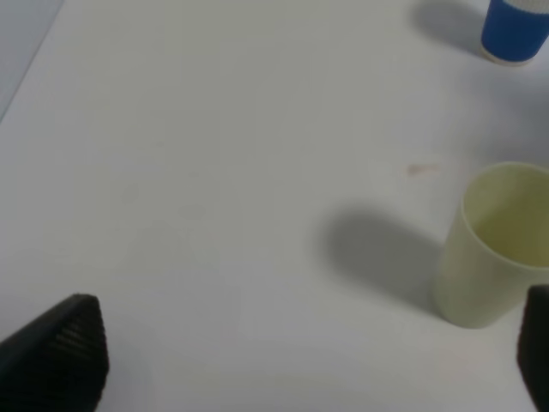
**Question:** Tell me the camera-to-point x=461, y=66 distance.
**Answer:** About 53.8 centimetres

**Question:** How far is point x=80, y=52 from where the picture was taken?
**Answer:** About 54.8 centimetres

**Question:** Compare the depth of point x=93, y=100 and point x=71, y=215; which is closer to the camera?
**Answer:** Point x=71, y=215

